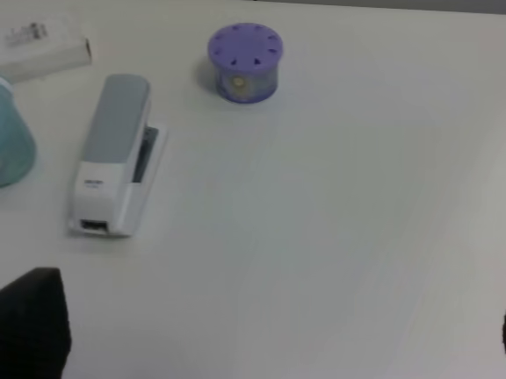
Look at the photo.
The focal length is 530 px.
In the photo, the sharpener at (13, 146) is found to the left of the gripper.
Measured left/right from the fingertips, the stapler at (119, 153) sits 0.119 metres left.
